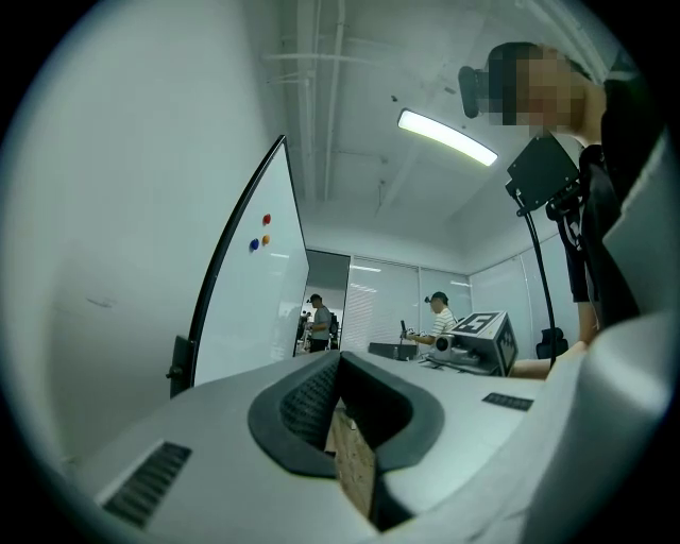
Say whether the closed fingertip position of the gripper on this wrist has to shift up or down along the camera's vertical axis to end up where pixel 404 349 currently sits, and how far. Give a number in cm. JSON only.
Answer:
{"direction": "down", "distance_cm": 105.6}

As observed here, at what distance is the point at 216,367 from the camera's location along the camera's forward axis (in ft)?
0.814

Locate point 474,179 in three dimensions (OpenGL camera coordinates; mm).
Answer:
(2115, 1452, -1866)

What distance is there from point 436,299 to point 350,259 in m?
1.305

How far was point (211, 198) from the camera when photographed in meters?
0.776

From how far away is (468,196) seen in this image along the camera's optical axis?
7.225 feet

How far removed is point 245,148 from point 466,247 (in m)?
3.647

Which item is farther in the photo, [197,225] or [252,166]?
[252,166]

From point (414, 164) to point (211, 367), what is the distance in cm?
274.6

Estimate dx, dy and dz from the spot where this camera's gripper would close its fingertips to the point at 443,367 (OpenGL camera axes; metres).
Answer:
(0.105, -0.051, -0.031)

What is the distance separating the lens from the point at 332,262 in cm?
250.8

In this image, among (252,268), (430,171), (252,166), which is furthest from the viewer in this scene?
(430,171)

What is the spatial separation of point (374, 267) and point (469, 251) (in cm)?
198.0

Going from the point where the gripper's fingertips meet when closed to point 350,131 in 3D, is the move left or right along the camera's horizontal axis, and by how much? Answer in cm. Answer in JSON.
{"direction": "right", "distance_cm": 12.1}

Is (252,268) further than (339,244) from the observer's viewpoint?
No

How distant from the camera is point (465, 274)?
255.2cm

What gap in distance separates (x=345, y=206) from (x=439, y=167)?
1.605 meters

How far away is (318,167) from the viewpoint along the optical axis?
2.107 m

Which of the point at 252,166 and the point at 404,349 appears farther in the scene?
the point at 404,349

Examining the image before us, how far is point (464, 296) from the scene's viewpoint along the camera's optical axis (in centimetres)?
244.7

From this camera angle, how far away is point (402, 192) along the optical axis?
97.24 inches

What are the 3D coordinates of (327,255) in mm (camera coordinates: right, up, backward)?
(-187, 250, -2516)

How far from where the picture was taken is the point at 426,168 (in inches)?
76.43

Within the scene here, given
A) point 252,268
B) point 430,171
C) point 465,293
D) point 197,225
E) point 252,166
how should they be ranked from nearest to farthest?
1. point 252,268
2. point 197,225
3. point 252,166
4. point 430,171
5. point 465,293

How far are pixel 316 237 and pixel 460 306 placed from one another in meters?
2.728

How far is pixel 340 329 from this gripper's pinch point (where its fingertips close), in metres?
2.122

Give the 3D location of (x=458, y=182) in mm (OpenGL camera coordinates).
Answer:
(1894, 1424, -2016)
